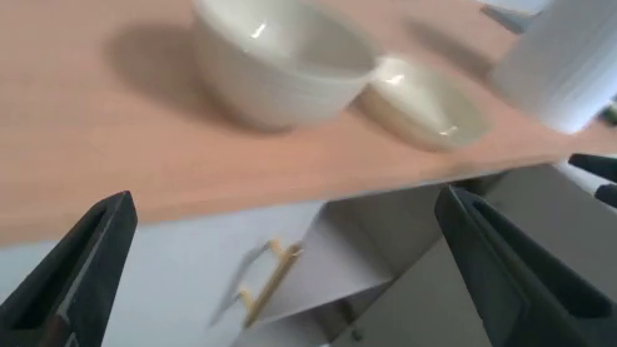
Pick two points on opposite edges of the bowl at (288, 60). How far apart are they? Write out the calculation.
Physical size ≈ 13.9 cm
Endpoints: (197, 60), (374, 60)
Size in pixels = 374 - 197 = 177 px
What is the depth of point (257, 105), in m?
0.29
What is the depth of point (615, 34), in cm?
49.7
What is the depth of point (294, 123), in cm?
30.9
